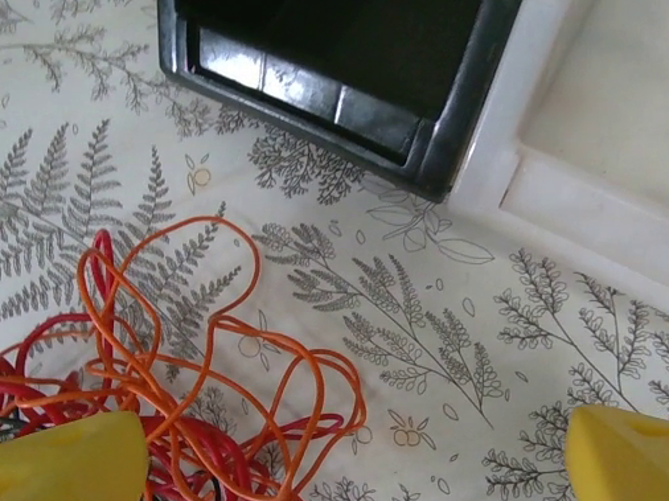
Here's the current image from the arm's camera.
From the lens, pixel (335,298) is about 19.3 cm away.
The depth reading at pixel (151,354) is 18.8 cm.
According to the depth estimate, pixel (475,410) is 17.5 cm from the camera.
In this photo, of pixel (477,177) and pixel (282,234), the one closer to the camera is pixel (477,177).
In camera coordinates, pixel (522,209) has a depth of 15.2 cm.
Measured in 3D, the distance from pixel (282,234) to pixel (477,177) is 8.2 cm.
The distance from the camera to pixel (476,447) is 17.2 cm.
